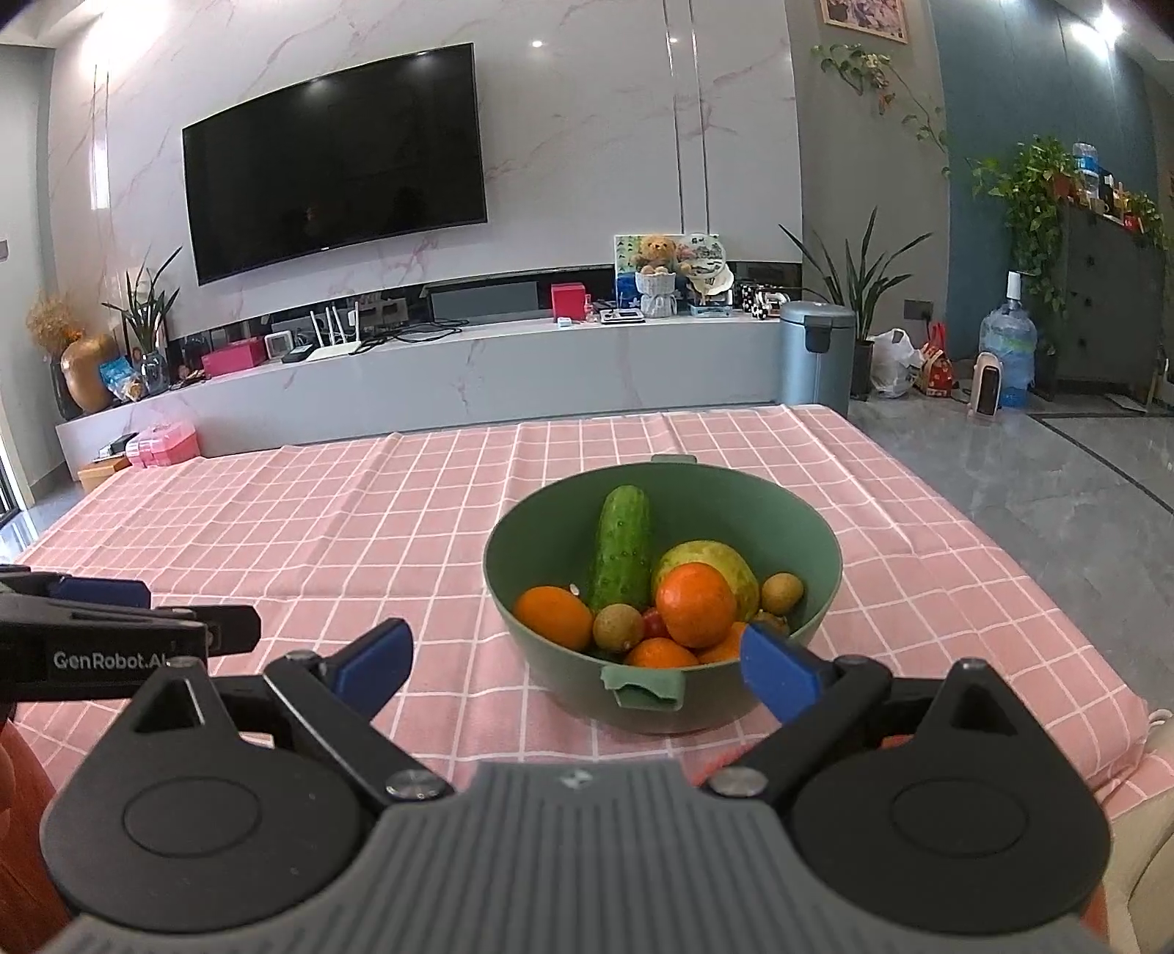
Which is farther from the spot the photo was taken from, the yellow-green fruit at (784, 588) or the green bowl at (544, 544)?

the green bowl

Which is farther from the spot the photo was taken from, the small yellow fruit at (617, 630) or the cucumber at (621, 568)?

the cucumber

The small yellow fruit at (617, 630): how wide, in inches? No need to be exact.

1 in

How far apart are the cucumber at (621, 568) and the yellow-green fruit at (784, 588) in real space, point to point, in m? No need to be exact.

0.10 m

